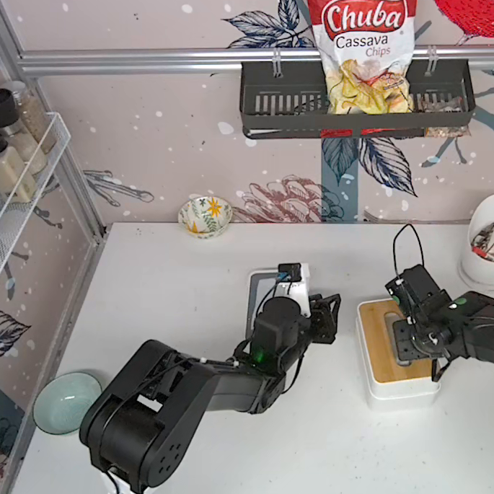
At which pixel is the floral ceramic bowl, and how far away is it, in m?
(203, 216), 1.223 m
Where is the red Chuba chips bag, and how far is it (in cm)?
(365, 19), 81.1 cm
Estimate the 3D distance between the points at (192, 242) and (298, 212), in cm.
25.7
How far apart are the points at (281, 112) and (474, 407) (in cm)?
62.8
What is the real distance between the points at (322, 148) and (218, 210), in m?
0.285
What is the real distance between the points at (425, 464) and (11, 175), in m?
0.795
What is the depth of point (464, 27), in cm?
94.4
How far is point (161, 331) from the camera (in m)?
1.049
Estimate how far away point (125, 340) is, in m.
1.038
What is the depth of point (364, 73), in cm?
86.5
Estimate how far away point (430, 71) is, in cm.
93.2
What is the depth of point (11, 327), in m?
0.953
